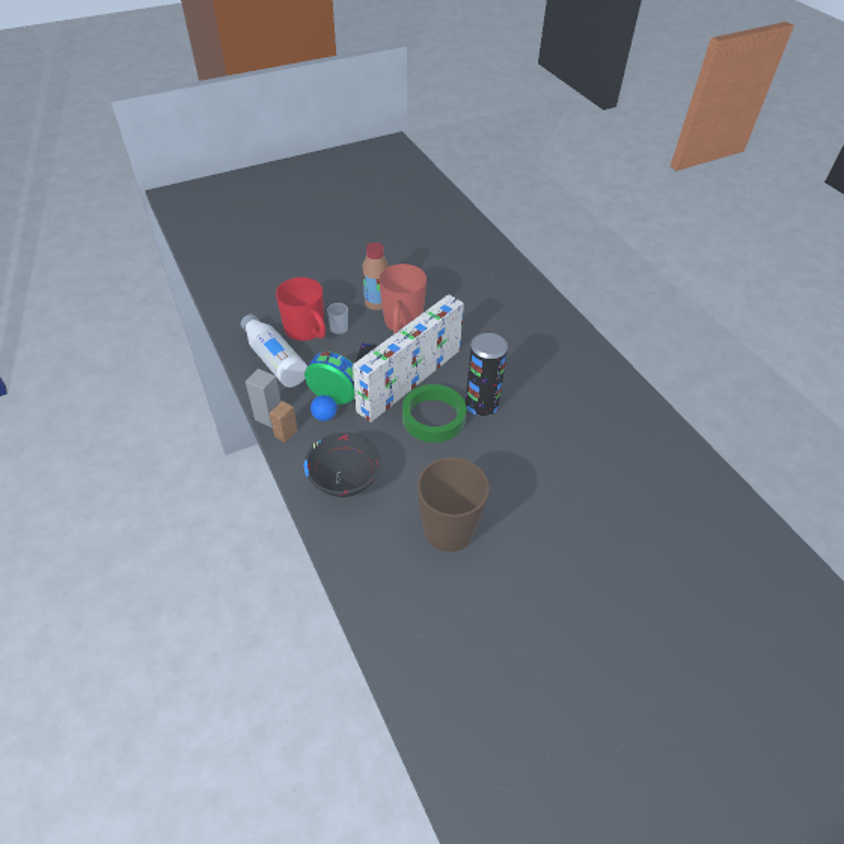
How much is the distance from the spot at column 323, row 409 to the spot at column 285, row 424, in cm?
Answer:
6.2 centimetres
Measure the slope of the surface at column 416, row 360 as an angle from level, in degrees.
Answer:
90 deg
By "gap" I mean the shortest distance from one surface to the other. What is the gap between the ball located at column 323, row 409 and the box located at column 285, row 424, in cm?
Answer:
2.9 centimetres
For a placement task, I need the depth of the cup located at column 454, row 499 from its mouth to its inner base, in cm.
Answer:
10.1 centimetres
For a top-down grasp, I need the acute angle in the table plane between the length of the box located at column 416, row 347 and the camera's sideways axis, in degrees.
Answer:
49 deg
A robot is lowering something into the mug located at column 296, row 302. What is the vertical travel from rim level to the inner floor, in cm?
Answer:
7.0 centimetres
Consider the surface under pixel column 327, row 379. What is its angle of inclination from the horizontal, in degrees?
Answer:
90 deg
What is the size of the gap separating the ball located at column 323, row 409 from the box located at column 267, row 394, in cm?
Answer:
4.4 centimetres
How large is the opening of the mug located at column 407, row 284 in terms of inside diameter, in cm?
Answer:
7.7 centimetres
